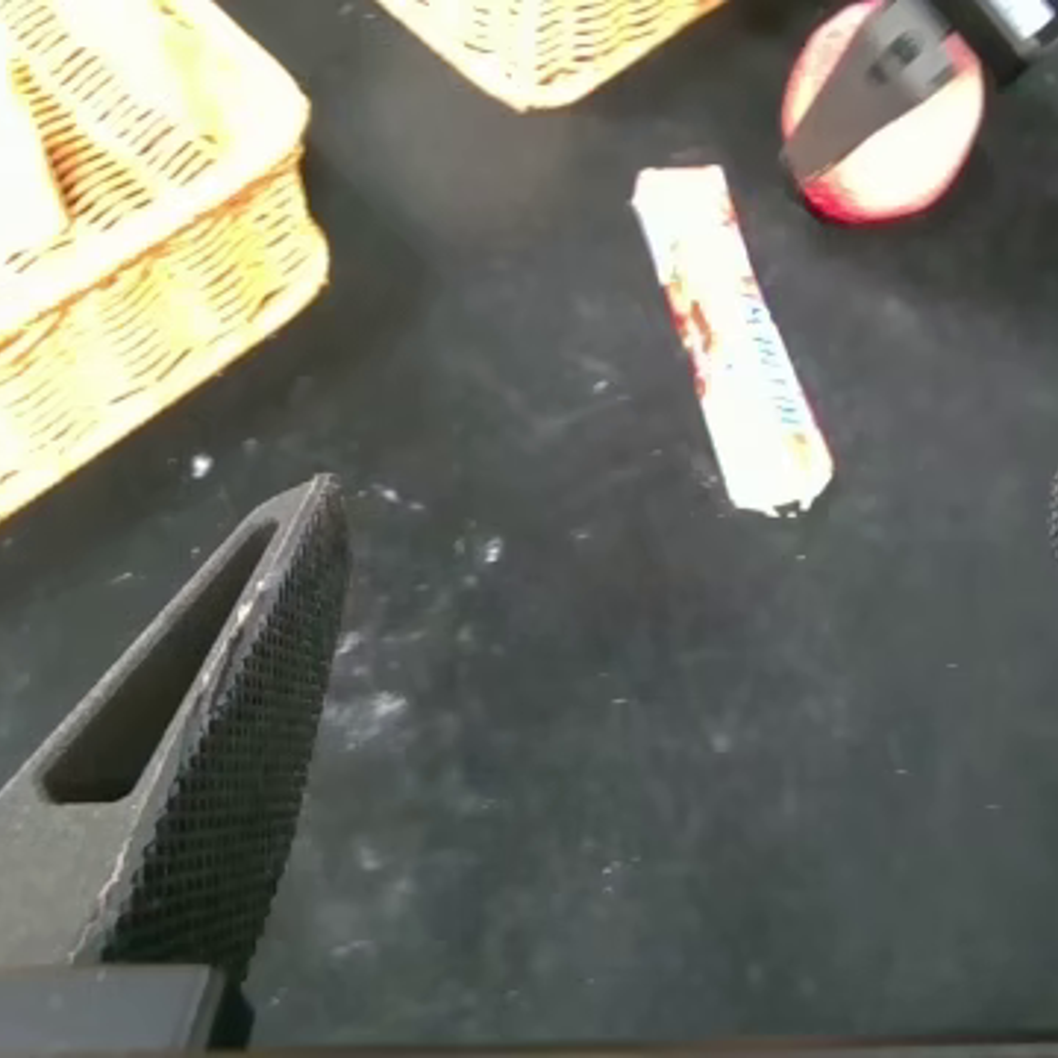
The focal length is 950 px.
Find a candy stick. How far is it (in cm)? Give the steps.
Pixel: (727, 336)
Edge pixels: (685, 353), (774, 323)
Apparent size = √((774 - 685)² + (353 - 323)²) = 94 px
Actual size ≈ 3.1 cm
Distance = focal length × actual size / apparent size = 950 × 3.1 / 94 = 31.3 cm
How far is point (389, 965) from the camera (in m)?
0.237
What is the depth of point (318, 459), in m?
0.292
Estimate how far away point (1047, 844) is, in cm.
27.1
